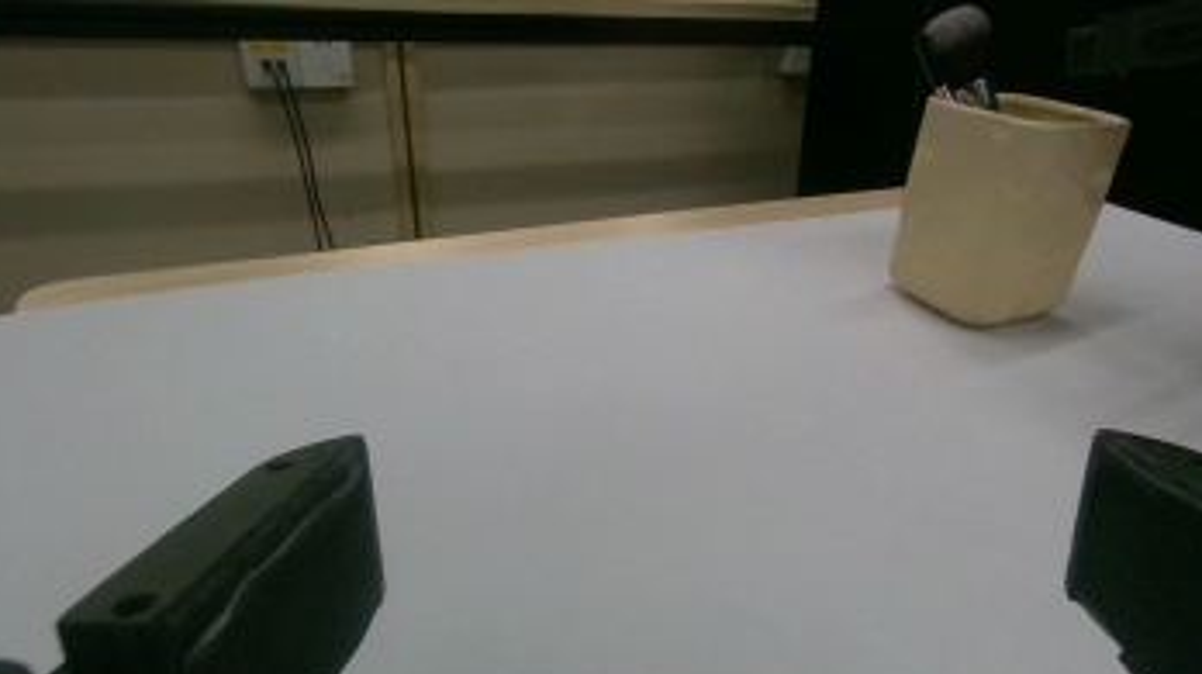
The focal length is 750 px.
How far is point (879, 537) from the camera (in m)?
0.258
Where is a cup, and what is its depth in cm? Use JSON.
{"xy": [1013, 167], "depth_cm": 36.2}
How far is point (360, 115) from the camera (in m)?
1.348
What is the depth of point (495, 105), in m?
1.463
